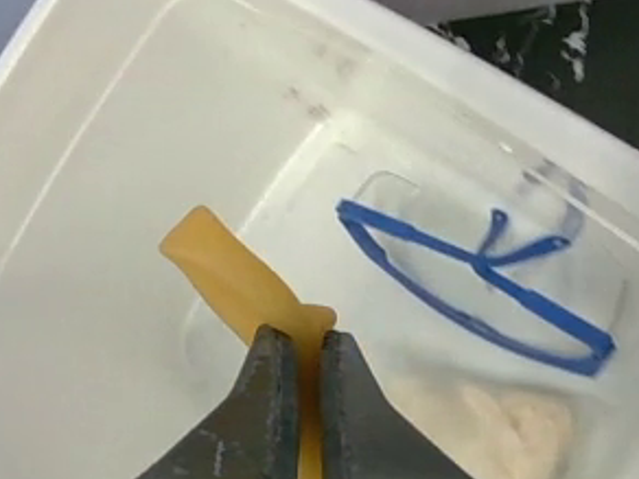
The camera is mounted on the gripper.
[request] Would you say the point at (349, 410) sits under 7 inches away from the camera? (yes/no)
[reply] yes
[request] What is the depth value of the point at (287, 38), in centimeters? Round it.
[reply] Around 40 centimeters.
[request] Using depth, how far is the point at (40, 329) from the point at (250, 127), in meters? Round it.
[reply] They're about 0.16 meters apart.
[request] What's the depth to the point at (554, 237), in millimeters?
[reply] That's 394 millimeters.
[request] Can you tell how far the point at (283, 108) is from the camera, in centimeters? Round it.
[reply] It's roughly 48 centimeters from the lens.
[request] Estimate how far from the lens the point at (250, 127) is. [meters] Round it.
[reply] 0.48 meters, roughly.
